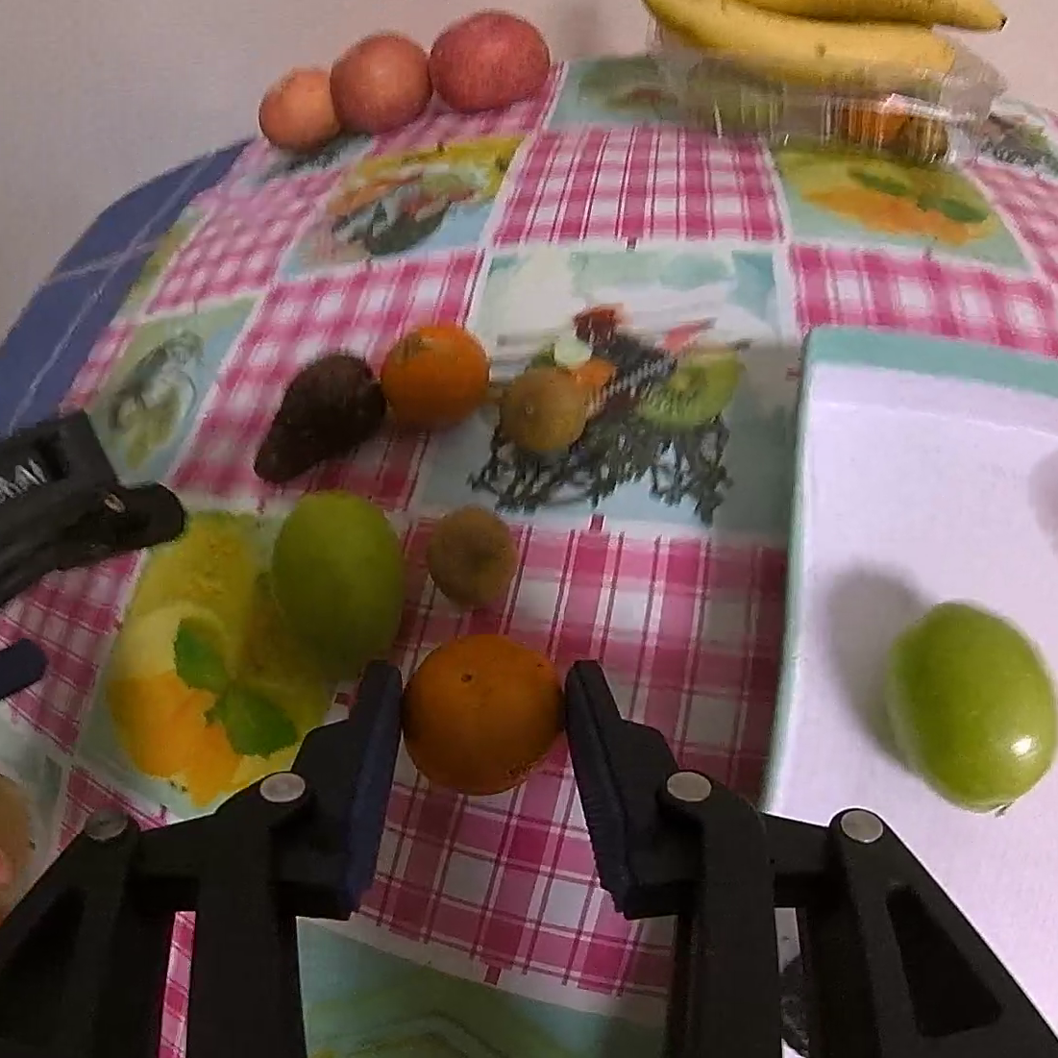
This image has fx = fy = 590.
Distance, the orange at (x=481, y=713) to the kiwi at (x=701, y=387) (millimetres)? 127
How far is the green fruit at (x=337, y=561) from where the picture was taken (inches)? 5.9
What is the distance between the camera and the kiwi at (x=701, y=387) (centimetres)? 17.7
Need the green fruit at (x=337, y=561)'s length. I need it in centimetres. 5.3
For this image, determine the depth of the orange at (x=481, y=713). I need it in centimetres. 11.0
